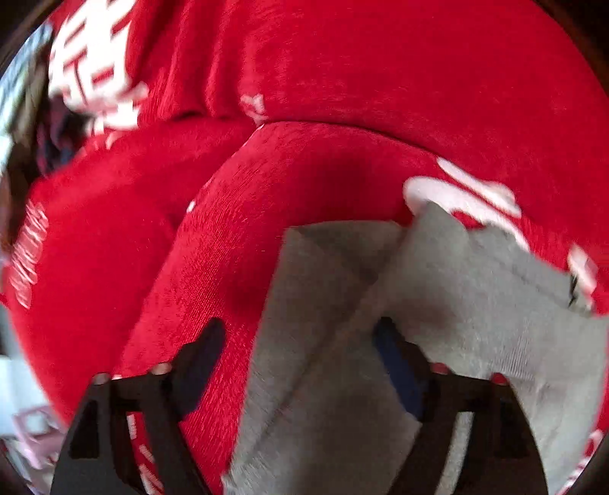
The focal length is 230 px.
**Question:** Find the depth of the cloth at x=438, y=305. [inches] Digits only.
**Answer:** 4.0

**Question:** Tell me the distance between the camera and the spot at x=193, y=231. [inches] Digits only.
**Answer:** 6.7

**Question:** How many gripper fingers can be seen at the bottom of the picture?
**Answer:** Two gripper fingers can be seen.

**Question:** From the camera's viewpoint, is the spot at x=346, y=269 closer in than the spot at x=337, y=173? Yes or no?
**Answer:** Yes

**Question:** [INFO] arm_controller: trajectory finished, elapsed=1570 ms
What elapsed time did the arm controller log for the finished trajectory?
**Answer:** The logged elapsed time was 1570 ms.

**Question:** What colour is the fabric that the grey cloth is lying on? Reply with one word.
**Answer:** Red

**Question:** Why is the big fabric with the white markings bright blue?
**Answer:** It isn't blue; the fabric with the white markings is red.

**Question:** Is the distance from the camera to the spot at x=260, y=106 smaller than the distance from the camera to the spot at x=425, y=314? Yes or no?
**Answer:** No

